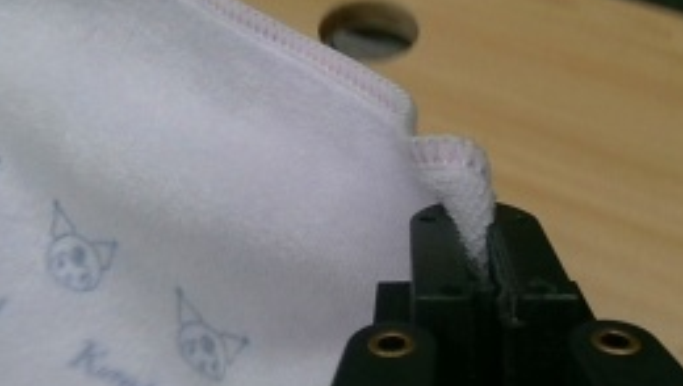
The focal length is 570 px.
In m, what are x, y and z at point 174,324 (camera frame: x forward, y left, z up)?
(0.182, 0.050, -0.040)

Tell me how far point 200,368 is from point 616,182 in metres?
0.179

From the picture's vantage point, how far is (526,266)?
3.15 inches

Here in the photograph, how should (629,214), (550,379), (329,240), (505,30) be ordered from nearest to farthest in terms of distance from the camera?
(550,379)
(329,240)
(629,214)
(505,30)

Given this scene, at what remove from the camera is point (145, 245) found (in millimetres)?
187

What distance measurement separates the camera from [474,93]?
0.269 meters

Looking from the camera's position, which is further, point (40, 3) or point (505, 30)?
point (505, 30)

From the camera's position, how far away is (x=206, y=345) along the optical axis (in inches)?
6.99

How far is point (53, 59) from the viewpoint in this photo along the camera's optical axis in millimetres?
194

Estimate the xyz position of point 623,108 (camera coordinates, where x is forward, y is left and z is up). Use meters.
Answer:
(0.259, -0.135, 0.041)

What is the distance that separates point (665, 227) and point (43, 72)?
0.765ft

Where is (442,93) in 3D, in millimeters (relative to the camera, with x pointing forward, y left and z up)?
(270, -49, 48)

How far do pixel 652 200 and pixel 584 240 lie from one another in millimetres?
39

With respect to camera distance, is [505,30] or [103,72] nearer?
[103,72]

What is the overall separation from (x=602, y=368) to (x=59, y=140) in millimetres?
181

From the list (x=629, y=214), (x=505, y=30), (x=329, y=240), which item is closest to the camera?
(x=329, y=240)

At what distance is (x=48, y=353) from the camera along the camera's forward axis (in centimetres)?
18.5

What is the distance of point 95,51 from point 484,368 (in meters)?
0.160

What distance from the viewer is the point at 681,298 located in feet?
0.652

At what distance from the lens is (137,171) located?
0.611 ft

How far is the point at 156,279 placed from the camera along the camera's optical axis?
0.609 feet

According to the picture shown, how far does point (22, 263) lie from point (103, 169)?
40 mm

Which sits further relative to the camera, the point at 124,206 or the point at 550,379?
the point at 124,206
